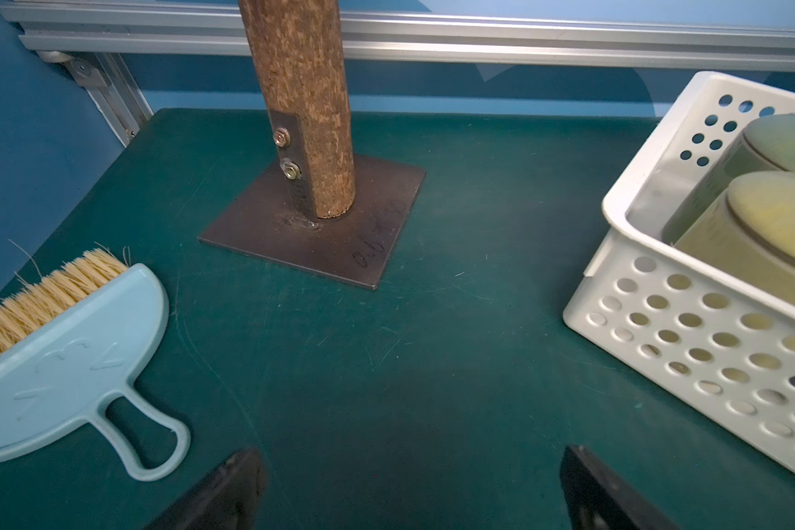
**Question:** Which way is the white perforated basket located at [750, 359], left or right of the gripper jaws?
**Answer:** right

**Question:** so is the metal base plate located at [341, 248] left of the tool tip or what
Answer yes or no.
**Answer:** yes

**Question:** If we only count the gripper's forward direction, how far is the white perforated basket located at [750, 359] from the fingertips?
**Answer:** roughly 0.047 m

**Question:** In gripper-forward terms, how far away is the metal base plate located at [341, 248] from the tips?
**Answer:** roughly 0.148 m

